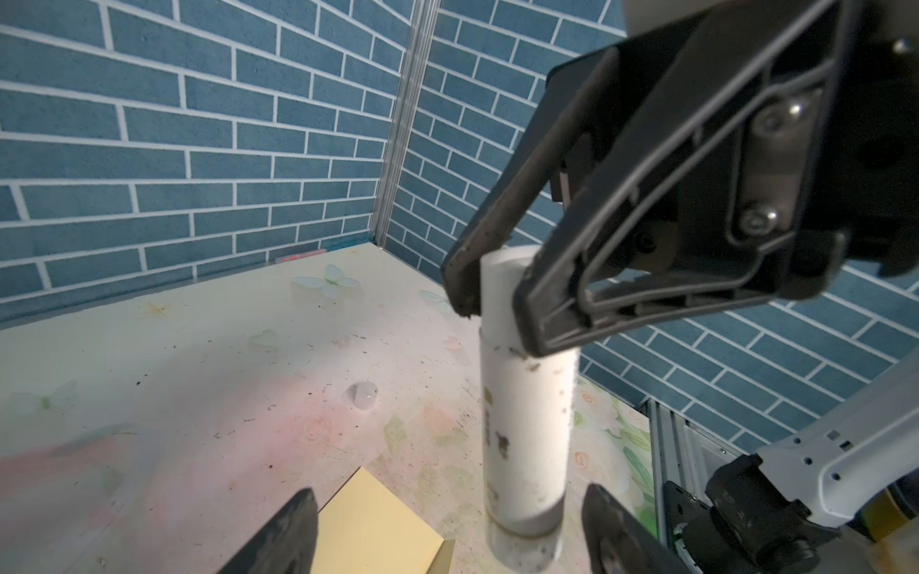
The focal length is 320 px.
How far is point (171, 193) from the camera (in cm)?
43.7
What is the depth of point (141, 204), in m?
0.42
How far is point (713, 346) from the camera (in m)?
0.59
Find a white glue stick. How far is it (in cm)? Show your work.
Position in the image: (528, 385)
Opposite edges: (483, 409), (571, 409)
Size in pixels = 571 - 483 = 88 px
Real size ≈ 2.2 cm
Depth = focal length · real size / size in pixels = 320 · 2.2 / 88 = 8.0 cm
